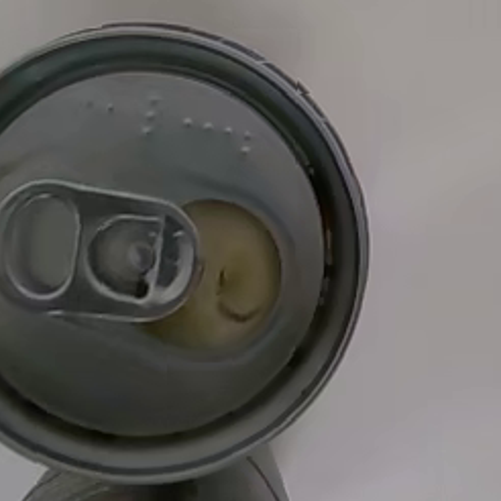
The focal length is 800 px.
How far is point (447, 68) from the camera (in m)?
0.25
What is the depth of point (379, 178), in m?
0.25
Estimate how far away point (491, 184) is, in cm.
25.1
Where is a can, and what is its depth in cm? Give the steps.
Position in the image: (137, 241)
Opposite edges: (16, 63), (259, 445)
Apparent size = √((259 − 16)² + (445 − 63)²) = 453 px
Physical size ≈ 5.4 cm
Distance = focal length × physical size ÷ apparent size = 800 × 5.4 ÷ 453 = 9.5 cm
